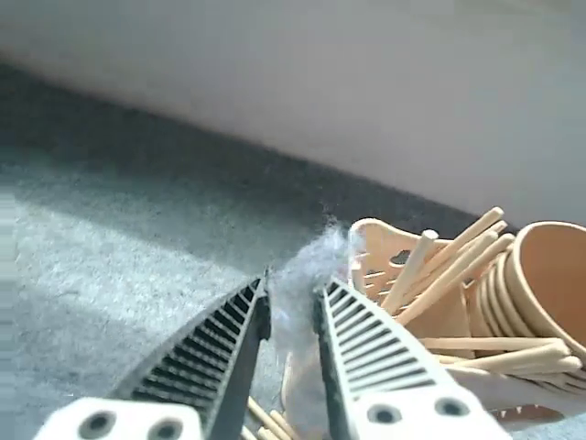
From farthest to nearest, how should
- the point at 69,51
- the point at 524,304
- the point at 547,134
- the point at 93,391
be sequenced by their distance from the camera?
the point at 69,51 > the point at 547,134 > the point at 93,391 > the point at 524,304

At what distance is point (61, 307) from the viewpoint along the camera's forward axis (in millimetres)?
319

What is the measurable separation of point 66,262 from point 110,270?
0.04m

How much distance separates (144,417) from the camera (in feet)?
0.23

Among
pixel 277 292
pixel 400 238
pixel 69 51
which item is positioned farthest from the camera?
pixel 69 51

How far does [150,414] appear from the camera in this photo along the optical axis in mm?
72

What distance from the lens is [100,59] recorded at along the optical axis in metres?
0.46

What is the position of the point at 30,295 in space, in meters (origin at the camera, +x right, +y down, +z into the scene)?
(-0.202, 0.058, 0.319)

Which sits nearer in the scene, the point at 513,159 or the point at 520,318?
the point at 520,318

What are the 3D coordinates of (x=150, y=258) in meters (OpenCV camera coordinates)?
(-0.125, 0.034, 0.363)

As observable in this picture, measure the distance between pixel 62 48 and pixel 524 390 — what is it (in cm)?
52.3

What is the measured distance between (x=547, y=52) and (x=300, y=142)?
0.25m

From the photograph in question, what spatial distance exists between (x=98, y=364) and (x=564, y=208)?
482 mm

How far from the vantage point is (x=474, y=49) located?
1.165ft

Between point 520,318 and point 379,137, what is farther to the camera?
point 379,137

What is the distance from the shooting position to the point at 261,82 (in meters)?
0.43

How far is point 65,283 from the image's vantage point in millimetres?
332

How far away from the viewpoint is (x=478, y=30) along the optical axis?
0.34 metres

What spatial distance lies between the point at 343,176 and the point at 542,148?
7.98 inches

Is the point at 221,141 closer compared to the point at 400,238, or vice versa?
the point at 400,238

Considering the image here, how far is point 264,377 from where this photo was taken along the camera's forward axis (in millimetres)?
320

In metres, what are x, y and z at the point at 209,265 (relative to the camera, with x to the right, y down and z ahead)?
(-0.076, 0.041, 0.372)

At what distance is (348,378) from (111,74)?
481 mm
